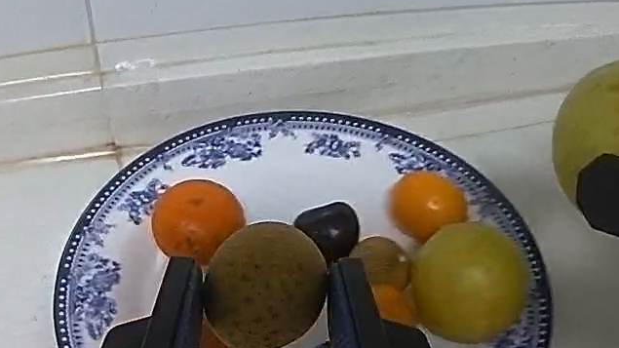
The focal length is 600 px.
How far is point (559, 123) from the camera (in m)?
0.147
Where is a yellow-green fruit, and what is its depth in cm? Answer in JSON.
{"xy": [469, 283], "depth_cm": 20.8}
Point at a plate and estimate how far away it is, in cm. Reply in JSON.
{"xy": [116, 242], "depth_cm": 26.6}
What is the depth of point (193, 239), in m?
0.246
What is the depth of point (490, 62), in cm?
35.2
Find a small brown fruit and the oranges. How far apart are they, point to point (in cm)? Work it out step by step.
Small brown fruit: pixel (267, 288), depth ≈ 11.1 cm
Oranges: pixel (196, 217), depth ≈ 24.9 cm
Offset across the image ≈ 3.0 cm
Depth offset = 24.9 - 11.1 = 13.8 cm
Straight-line distance = √(offset across the image² + depth offset²) = √(3.0² + 13.8²) = 14.1 cm
